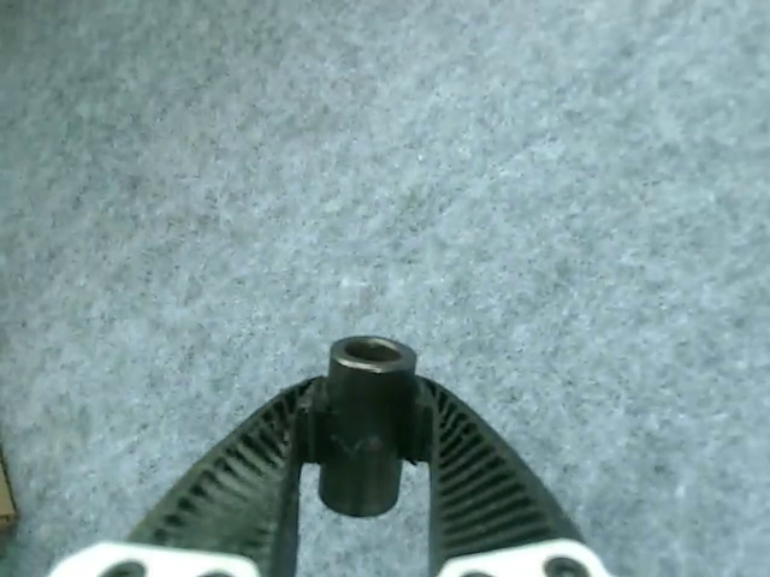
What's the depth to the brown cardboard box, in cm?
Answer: 19.5 cm
